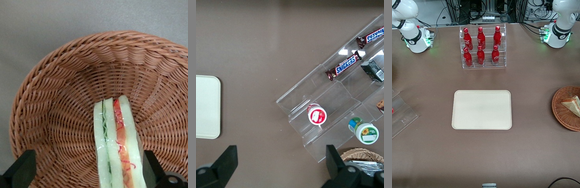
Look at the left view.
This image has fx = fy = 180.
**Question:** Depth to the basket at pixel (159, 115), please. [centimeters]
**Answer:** 25.3 cm

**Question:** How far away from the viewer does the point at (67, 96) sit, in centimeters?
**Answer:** 27.0 cm

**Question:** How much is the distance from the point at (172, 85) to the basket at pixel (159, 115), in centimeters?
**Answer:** 4.6 cm

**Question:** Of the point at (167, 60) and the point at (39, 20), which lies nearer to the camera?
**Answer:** The point at (167, 60)

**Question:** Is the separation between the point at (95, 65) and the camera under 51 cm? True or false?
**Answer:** True

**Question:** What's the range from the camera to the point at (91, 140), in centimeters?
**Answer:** 28.0 cm

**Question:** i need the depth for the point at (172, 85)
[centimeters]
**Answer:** 24.3 cm

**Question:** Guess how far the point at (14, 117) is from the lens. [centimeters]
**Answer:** 24.4 cm

